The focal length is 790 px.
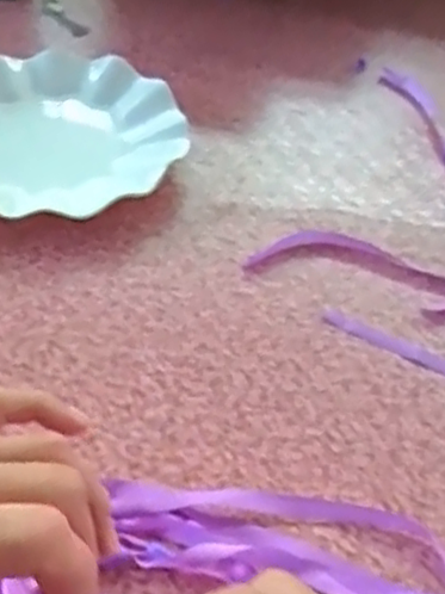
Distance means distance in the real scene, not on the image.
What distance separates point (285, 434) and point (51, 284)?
171mm

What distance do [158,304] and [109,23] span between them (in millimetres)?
343

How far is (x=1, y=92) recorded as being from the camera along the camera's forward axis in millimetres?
587

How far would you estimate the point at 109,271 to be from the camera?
49.4 cm

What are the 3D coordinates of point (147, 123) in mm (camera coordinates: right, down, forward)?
(-56, -129, 575)

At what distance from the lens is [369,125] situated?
0.617 metres

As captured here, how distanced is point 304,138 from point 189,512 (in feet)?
1.051

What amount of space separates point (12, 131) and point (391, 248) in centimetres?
28.4

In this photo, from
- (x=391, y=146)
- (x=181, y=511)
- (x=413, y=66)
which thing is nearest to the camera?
(x=181, y=511)

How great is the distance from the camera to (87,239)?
0.508m

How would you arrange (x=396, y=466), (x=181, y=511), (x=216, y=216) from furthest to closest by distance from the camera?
(x=216, y=216) → (x=396, y=466) → (x=181, y=511)

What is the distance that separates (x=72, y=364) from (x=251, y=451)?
11.2 centimetres

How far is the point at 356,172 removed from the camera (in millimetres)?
578

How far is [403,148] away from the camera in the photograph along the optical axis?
0.600 meters

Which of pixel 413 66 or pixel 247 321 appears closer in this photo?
pixel 247 321

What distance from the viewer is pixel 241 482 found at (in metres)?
0.407

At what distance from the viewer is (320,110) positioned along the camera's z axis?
626 millimetres

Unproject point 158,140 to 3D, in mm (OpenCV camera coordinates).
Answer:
(-46, -113, 558)

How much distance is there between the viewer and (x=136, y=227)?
1.711 feet

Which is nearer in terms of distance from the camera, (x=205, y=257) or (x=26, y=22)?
(x=205, y=257)

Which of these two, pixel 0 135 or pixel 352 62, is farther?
pixel 352 62

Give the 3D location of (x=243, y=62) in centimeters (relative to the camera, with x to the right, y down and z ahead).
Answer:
(1.8, -19.7, 65.7)

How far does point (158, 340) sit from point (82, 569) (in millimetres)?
223
